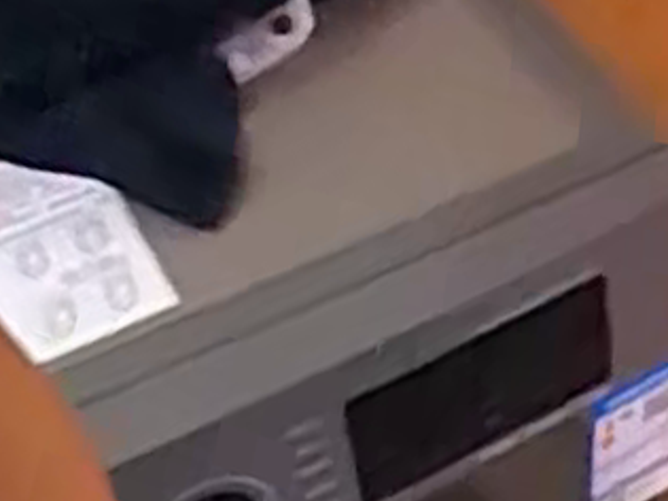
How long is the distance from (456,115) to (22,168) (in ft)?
0.754

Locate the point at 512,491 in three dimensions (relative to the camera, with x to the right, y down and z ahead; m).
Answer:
(0.106, 0.143, 0.950)

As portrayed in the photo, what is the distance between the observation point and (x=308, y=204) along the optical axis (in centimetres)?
81.6

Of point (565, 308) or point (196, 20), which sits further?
point (196, 20)

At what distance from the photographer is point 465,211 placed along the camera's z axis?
0.803 m

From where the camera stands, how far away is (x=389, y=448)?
778 millimetres

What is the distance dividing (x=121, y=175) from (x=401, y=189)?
14.5 cm

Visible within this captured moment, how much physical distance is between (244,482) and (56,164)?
204 mm

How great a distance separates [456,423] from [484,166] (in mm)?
131

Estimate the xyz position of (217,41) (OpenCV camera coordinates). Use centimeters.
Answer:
(-6.4, -11.5, 87.0)

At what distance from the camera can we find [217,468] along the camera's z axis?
0.753m

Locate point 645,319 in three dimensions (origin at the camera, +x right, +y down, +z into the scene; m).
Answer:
(0.163, 0.036, 0.824)

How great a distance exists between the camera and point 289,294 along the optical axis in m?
0.790

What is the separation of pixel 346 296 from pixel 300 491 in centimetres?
9.6

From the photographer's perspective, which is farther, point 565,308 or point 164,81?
point 164,81

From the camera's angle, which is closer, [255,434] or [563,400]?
[255,434]

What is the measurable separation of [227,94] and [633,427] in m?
0.301

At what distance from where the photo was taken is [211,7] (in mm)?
878

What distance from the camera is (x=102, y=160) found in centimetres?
83.5

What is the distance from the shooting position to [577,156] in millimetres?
805

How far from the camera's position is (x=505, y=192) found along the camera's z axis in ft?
2.640
